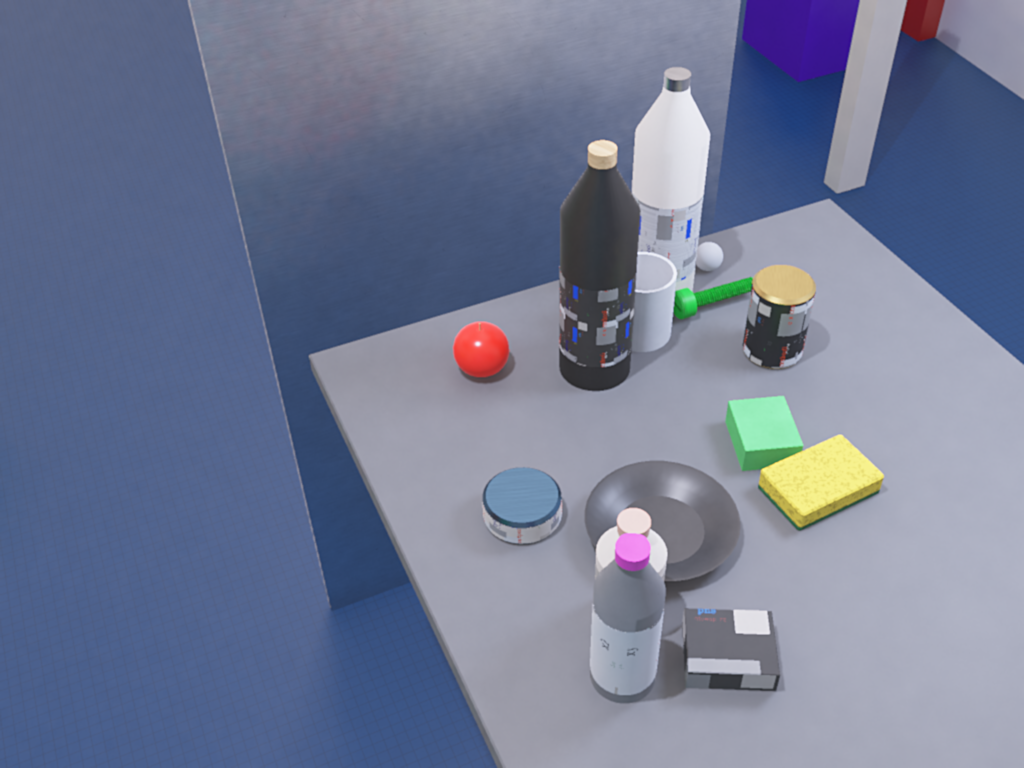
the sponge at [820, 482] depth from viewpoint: 120 cm
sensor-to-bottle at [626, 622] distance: 95 cm
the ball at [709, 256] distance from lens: 149 cm
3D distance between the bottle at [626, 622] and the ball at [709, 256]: 67 cm
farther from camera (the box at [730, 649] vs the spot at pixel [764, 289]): the spot at pixel [764, 289]
